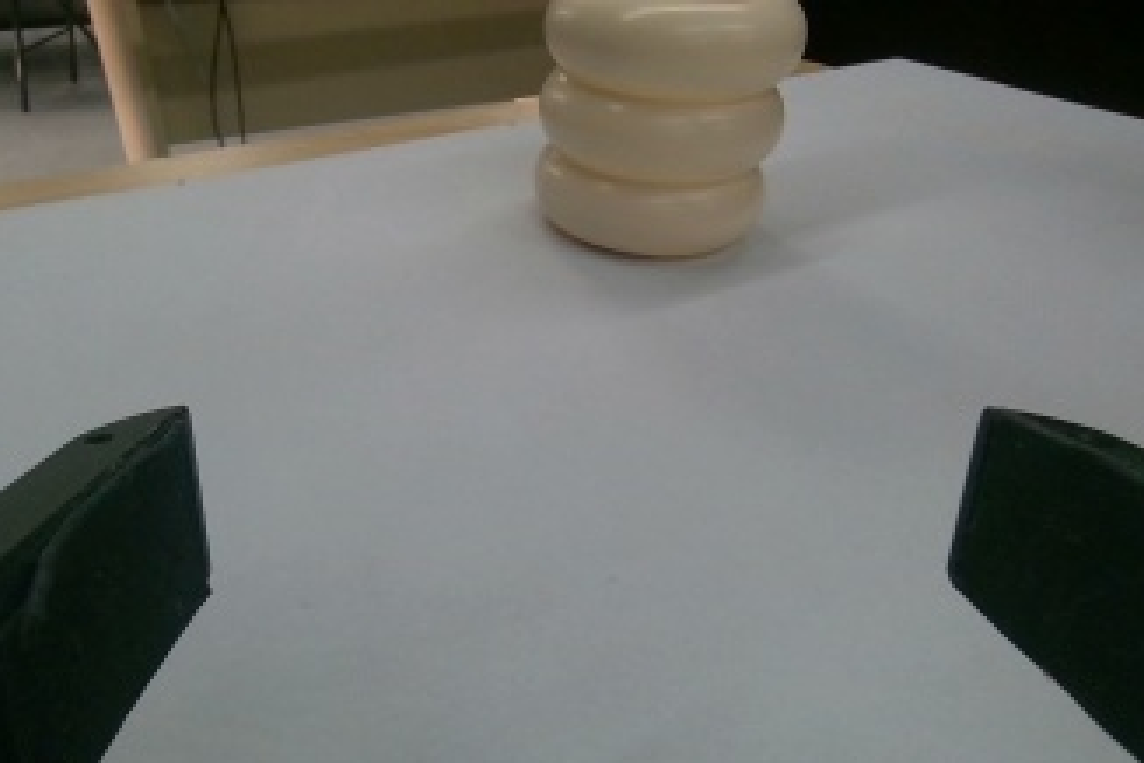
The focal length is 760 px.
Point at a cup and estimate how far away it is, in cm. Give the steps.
Location: (662, 134)
Edges: (544, 129), (781, 129)
Apparent size = 781 - 544 = 237 px
Physical size ≈ 9.6 cm
Distance from the camera = focal length · physical size / apparent size = 760 · 9.6 / 237 = 30.8 cm
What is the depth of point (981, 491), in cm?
8.3
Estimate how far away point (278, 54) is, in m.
1.400
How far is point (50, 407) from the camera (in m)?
0.239
